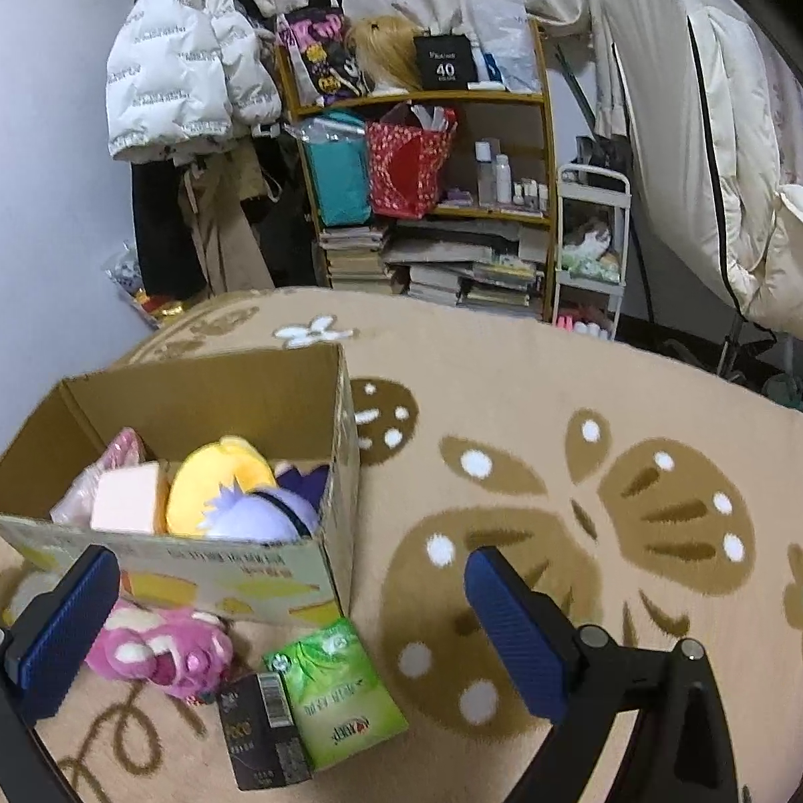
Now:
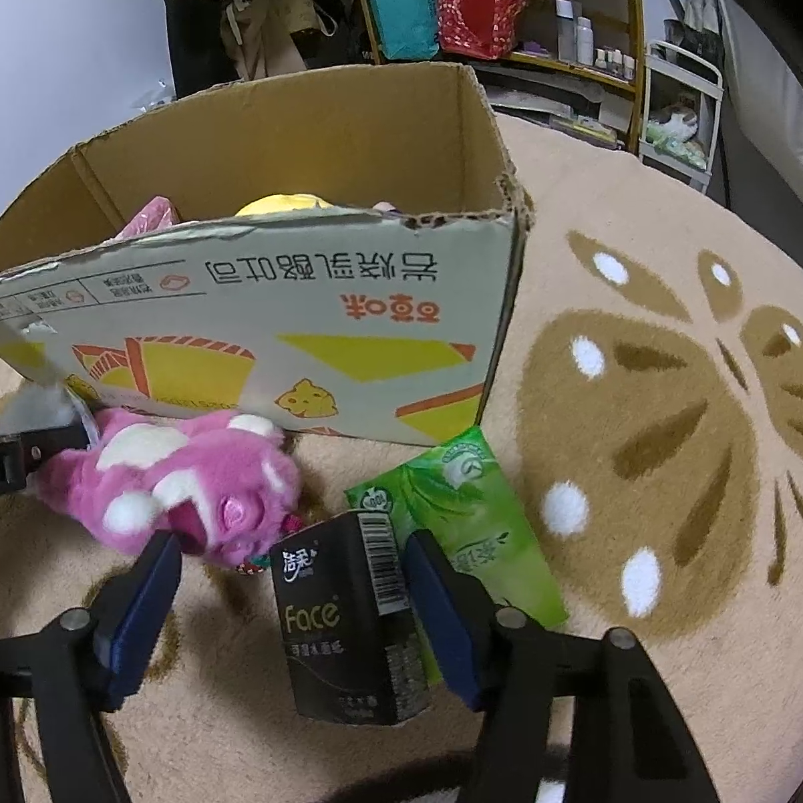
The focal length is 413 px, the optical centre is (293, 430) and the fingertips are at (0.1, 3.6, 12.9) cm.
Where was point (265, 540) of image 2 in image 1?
[210, 681]
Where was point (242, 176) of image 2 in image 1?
[191, 420]
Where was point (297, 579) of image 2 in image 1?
[229, 709]
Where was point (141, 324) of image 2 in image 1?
[128, 565]
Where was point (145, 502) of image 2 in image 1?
[143, 649]
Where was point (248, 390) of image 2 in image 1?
[198, 599]
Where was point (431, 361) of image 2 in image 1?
[297, 591]
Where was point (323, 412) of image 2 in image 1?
[245, 611]
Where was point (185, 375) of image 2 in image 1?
[157, 589]
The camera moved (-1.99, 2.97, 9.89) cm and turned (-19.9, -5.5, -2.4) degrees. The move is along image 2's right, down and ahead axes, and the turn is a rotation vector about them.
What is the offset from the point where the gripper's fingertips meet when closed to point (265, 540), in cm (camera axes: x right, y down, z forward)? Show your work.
In image 1: (210, 681)
Lens distortion: too large to triangulate
Depth ≈ 13.7 cm
Right of the camera ≈ -0.9 cm
Down from the camera ≈ 3.8 cm
From the fingertips = (right, down, depth) − fingertips = (-0.9, 3.8, 13.7) − (0.1, 3.6, 12.9) = (-1.0, 0.2, 0.8) cm
Between the fingers? maybe
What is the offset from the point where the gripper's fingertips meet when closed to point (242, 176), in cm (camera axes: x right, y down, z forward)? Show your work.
In image 1: (191, 420)
Lens distortion: too large to triangulate
Depth ≈ 21.2 cm
Right of the camera ≈ -3.0 cm
Down from the camera ≈ -15.2 cm
From the fingertips = (right, down, depth) − fingertips = (-3.0, -15.2, 21.2) − (0.1, 3.6, 12.9) = (-3.1, -18.8, 8.3) cm
Between the fingers? no
